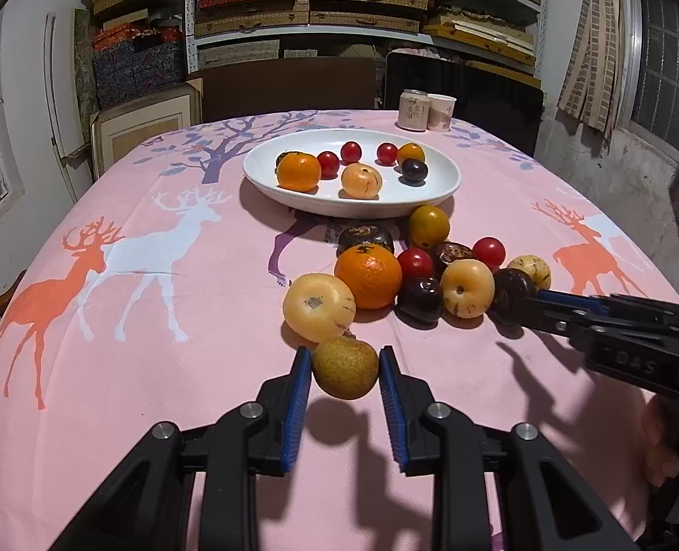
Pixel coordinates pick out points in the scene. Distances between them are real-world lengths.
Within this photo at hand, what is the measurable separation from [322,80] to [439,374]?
1.412 m

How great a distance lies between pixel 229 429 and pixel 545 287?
0.749 ft

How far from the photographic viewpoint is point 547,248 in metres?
0.272

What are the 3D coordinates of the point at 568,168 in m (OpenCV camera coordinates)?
(1.337, -0.643, 1.248)

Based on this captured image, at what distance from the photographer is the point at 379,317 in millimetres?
197

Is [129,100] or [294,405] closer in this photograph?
[294,405]

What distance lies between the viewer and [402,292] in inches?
7.56

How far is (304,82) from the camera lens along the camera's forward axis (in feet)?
3.802

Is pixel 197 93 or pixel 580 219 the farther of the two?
pixel 197 93

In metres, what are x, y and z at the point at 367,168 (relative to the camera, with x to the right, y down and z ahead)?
(0.029, -0.112, 0.291)

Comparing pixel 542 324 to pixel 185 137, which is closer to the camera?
pixel 542 324

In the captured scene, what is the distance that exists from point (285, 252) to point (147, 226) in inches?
6.59

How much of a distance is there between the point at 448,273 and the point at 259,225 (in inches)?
7.07

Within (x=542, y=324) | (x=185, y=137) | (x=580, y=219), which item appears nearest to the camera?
(x=542, y=324)

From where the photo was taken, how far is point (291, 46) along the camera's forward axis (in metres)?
1.091

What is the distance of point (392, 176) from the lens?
0.353m

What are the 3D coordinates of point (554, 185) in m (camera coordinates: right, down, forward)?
(0.383, -0.165, 0.406)

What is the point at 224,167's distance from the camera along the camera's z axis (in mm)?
382

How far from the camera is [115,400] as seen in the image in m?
0.130

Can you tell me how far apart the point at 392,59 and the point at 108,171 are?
4.054ft

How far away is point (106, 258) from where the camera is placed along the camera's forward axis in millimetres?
225

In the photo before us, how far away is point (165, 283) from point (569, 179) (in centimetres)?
190.8

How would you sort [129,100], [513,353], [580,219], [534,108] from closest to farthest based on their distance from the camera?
[513,353], [580,219], [129,100], [534,108]
